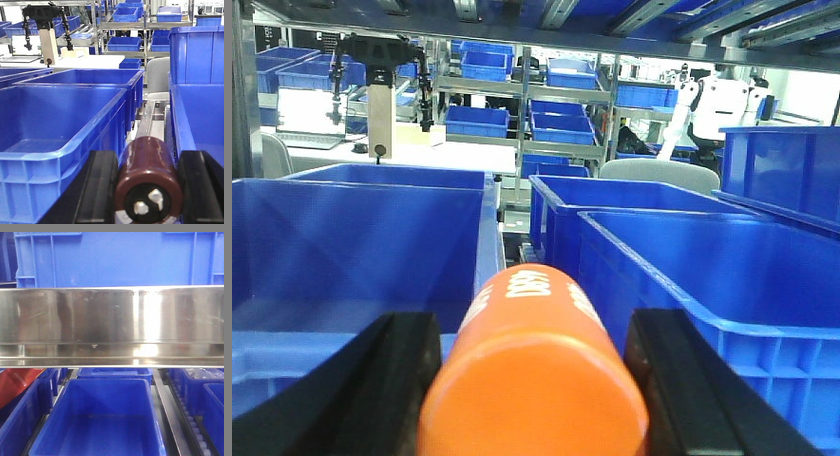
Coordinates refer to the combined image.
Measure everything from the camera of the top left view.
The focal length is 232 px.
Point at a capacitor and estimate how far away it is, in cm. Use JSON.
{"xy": [148, 179], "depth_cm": 9.8}
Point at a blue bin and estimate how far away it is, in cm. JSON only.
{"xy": [36, 182], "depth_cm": 23.8}
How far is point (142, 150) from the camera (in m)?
0.119
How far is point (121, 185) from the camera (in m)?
0.097
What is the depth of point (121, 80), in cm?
103.3
